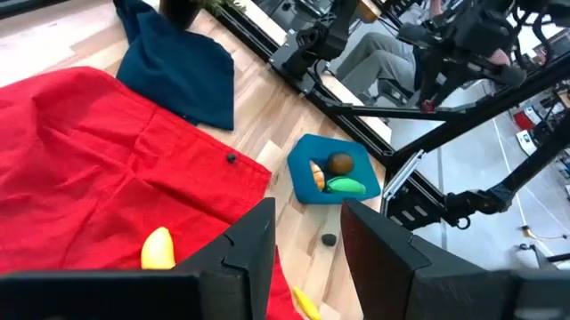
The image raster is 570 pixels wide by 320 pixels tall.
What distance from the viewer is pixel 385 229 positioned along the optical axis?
0.256ft

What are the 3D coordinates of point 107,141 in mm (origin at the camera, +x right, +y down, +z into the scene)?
(-251, -29, 400)

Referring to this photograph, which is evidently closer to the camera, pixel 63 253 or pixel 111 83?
pixel 63 253

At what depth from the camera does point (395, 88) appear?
2242mm

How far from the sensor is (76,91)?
1.308 feet

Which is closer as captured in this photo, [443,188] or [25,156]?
[25,156]

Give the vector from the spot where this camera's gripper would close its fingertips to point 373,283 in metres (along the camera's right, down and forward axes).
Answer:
(0.013, 0.014, -0.032)

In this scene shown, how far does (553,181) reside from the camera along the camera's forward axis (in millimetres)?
5033

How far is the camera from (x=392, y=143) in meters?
0.866

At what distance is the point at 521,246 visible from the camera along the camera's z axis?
11.385 feet

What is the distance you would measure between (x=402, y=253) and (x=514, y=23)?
0.485 m

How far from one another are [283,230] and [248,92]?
0.307 meters

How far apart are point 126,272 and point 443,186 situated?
3365mm

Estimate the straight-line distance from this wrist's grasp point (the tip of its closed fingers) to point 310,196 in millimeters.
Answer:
428

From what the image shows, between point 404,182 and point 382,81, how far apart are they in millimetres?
1663

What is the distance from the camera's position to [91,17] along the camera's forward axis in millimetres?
486

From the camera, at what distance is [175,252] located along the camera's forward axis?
38.2 cm

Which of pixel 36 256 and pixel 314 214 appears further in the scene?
pixel 314 214

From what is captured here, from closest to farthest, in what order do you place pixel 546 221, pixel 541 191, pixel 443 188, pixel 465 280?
pixel 465 280
pixel 443 188
pixel 546 221
pixel 541 191

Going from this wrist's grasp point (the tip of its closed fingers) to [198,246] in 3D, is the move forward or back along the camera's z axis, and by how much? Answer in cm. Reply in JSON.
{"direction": "forward", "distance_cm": 29.4}

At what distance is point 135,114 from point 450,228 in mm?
2961

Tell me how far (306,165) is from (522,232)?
4.476 metres

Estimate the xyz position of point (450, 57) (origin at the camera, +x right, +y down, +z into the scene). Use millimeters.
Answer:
(232, -150, 407)

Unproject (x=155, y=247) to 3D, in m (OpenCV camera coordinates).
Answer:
(-0.160, 0.104, 0.349)

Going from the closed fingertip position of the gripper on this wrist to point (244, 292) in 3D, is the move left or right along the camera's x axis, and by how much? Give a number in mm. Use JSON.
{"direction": "left", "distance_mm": 19}

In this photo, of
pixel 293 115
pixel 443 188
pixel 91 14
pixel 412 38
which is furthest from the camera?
pixel 443 188

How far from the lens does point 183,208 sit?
0.413m
